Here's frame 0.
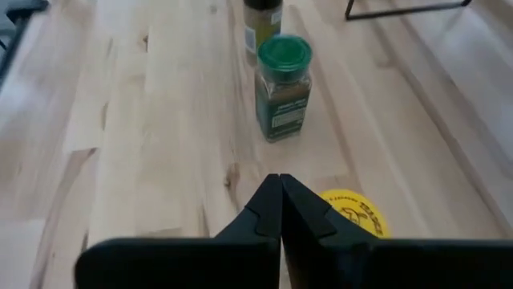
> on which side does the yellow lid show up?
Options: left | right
right
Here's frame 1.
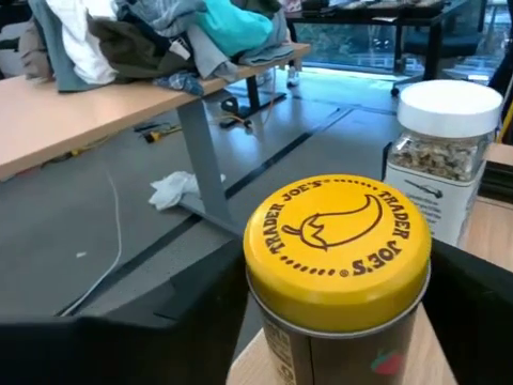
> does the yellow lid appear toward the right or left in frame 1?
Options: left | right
right
